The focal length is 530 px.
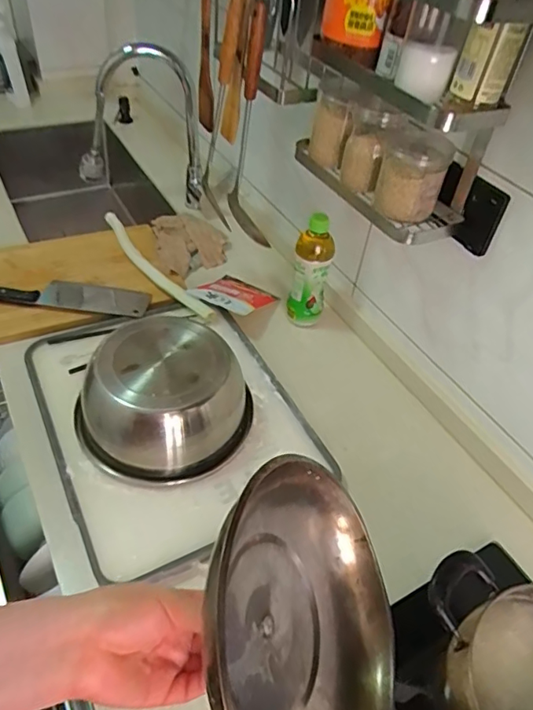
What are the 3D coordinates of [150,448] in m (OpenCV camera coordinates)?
(-0.149, 0.121, 0.676)

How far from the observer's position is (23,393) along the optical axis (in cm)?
108.2

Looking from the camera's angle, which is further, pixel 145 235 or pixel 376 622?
pixel 145 235

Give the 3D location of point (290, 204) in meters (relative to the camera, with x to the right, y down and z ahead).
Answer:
(0.050, -0.312, 1.090)

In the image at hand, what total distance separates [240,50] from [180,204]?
0.510 m

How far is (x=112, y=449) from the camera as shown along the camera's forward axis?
2.314ft

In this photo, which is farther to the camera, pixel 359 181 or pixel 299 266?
pixel 299 266

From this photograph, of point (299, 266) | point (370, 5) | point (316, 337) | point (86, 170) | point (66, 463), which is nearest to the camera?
point (370, 5)

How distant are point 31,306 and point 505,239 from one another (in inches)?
29.99

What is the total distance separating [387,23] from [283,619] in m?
0.636

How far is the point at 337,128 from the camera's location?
724mm

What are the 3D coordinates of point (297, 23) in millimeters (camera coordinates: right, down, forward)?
(45, -475, 754)

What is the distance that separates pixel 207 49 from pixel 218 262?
0.378 metres

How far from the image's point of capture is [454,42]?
0.553m

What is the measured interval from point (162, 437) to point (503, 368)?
0.473 meters

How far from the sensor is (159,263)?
102.3 cm

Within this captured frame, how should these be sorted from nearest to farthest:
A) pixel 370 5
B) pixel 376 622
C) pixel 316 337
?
pixel 376 622 < pixel 370 5 < pixel 316 337

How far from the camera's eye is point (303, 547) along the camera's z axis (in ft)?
1.401

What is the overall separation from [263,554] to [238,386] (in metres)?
0.356

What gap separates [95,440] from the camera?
0.717 m

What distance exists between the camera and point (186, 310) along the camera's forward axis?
93.4cm

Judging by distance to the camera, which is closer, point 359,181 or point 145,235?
point 359,181

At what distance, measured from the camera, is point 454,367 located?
2.597ft
